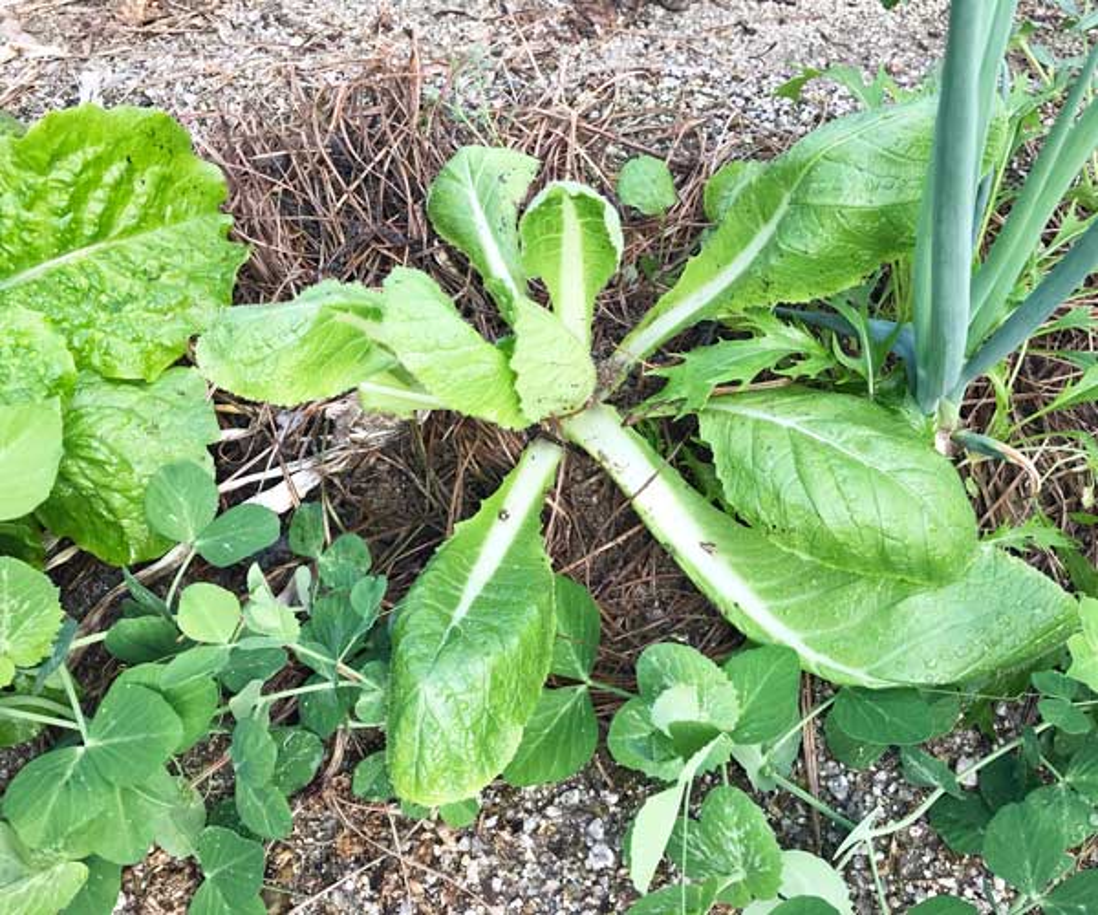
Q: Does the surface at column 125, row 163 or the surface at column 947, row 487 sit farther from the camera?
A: The surface at column 125, row 163.
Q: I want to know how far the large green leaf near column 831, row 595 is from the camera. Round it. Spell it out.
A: Twenty-seven inches.
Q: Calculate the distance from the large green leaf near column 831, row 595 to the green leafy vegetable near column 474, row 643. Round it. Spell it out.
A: Six inches.
